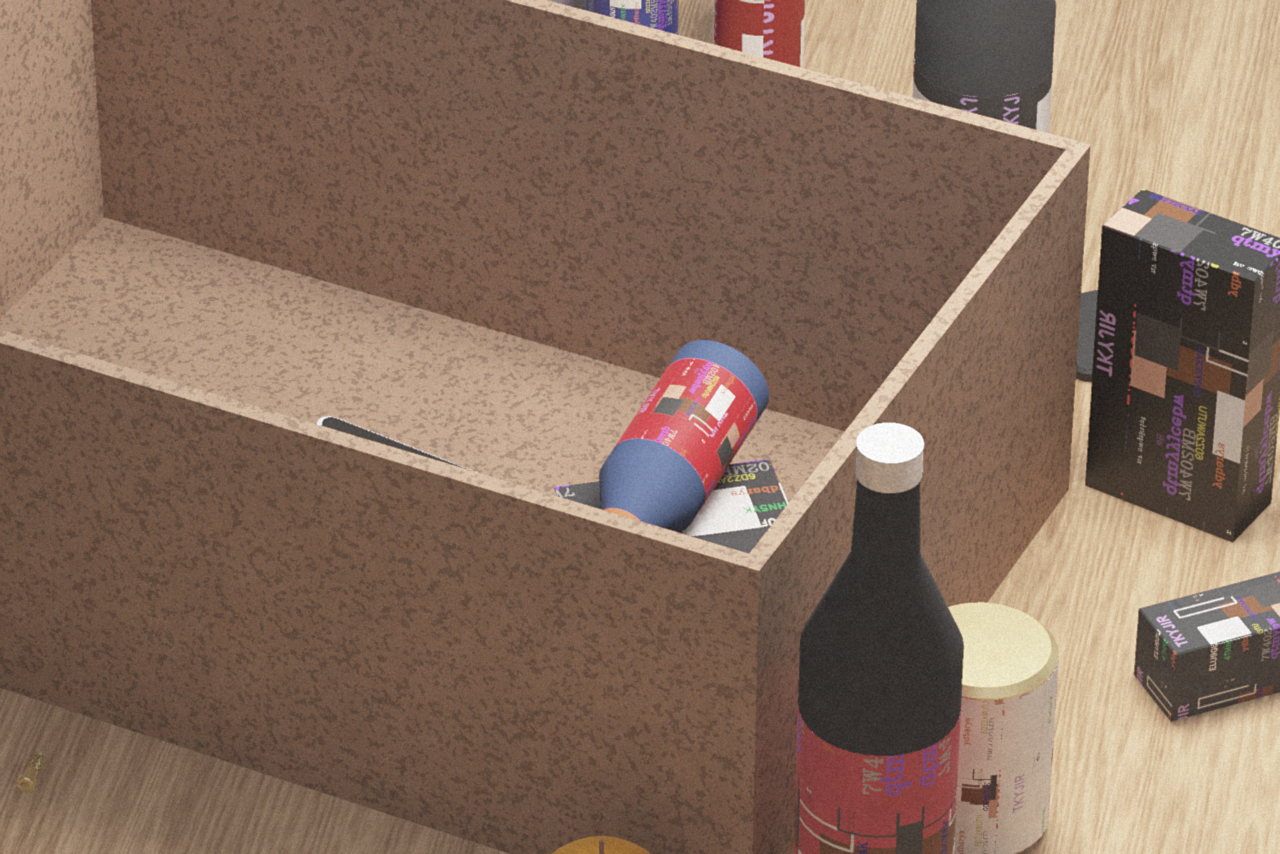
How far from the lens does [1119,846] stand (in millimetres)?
2785

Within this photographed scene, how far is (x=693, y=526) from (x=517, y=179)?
23.7cm

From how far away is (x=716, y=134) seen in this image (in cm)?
298.7

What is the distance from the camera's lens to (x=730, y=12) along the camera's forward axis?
129.65 inches

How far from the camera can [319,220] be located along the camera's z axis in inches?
123.94

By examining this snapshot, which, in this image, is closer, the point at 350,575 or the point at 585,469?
the point at 350,575

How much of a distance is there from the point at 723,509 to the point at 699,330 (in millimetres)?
139

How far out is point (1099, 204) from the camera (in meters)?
3.244

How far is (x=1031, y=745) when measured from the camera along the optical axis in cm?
273.7

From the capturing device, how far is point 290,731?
280.0 cm

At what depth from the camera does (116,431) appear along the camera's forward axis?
2742mm

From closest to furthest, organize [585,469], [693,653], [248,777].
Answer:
[693,653]
[248,777]
[585,469]

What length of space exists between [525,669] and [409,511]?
0.315 feet

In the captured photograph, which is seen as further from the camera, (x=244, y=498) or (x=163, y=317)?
(x=163, y=317)

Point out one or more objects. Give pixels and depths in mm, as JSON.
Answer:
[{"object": "bottle", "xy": [880, 678], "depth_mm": 2581}, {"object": "box", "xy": [1186, 365], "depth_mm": 2940}]

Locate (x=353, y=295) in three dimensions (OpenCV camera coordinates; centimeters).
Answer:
(-16.0, -7.3, 316.0)

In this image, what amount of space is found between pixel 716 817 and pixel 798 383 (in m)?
0.415

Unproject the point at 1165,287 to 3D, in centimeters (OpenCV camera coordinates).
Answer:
(27.1, -7.2, 292.2)
